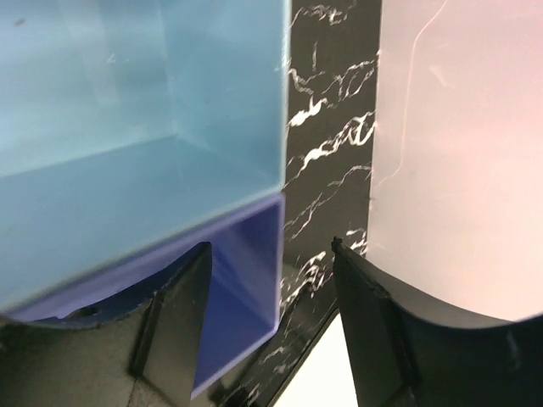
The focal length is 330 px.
Looking through the camera, the blue bin at 144,127 is about 145 millimetres away.
The distance from the camera to the surface at 390,174 is 300 millimetres.
In this photo, of the surface at 284,277 and the surface at 130,64, the more distant one is the surface at 284,277.
Looking at the surface at 45,115 and the surface at 432,226, the camera sits closer to the surface at 45,115.
In this image, the depth of the surface at 429,248 is roughly 313 millimetres.
